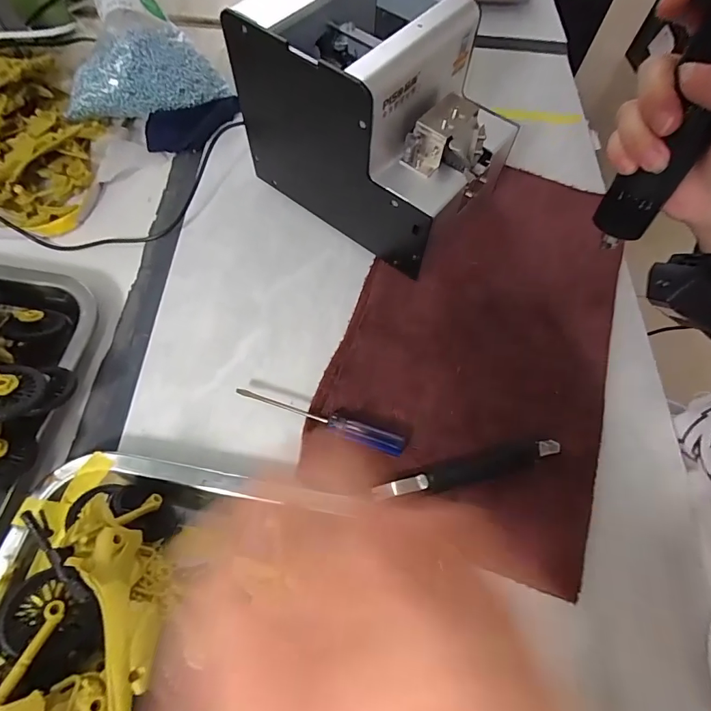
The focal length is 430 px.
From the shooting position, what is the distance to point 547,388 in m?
0.314

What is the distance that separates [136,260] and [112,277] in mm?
23

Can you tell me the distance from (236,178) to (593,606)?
445mm

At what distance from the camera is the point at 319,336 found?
0.334 m

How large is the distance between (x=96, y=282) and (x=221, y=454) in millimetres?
180

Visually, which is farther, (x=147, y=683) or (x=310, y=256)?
(x=310, y=256)

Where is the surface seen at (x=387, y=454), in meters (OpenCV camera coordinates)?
(0.022, 0.066, 0.289)

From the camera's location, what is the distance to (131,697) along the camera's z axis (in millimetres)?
180

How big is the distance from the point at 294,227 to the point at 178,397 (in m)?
0.171

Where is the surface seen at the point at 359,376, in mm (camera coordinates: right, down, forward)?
(3, 14, 310)

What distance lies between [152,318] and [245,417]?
0.113 m

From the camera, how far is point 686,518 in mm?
294

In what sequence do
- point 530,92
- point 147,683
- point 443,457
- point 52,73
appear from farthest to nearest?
point 530,92 → point 52,73 → point 443,457 → point 147,683

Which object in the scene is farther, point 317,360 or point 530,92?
point 530,92

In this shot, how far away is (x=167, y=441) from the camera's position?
30.1cm

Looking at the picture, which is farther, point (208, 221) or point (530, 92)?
point (530, 92)

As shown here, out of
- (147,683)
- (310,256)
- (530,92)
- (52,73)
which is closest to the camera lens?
(147,683)

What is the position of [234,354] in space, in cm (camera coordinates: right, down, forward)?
(-9.1, -0.2, 32.5)

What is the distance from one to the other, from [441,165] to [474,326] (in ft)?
0.408

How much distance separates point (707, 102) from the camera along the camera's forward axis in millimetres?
201

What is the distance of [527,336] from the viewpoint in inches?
13.04

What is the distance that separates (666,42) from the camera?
1621mm

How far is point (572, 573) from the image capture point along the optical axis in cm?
27.0
